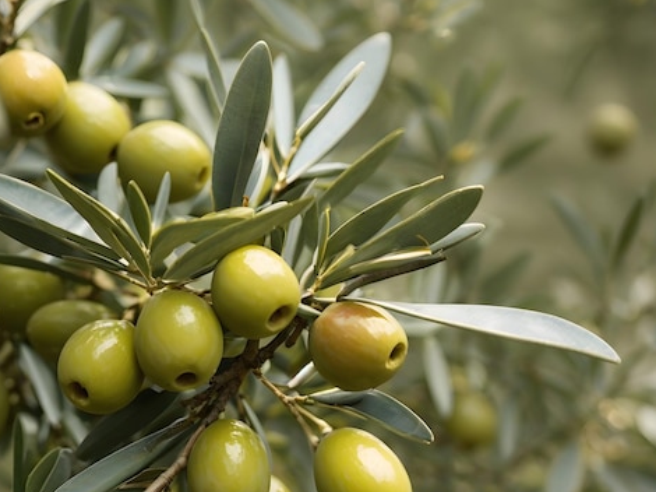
The overall length of the narrow elongated leaf seen at [510, 326] works out to 2.0 in.
The segment joining the cluster of olives seen at [97, 126] and the unripe olive seen at [362, 482] has a length of 4.1 in.
